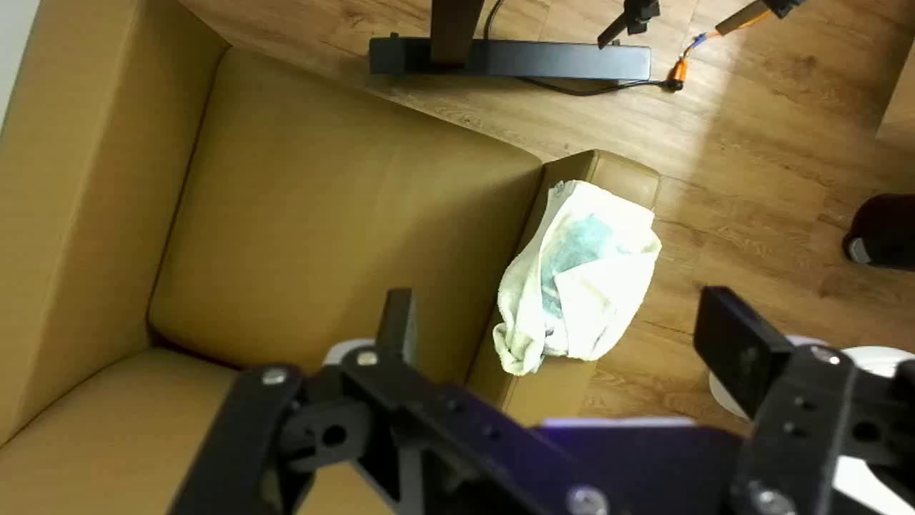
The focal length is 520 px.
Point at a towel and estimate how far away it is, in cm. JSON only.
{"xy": [601, 286], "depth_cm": 64.8}
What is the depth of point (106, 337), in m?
0.78
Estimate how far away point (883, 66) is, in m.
1.37
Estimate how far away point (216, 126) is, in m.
0.84
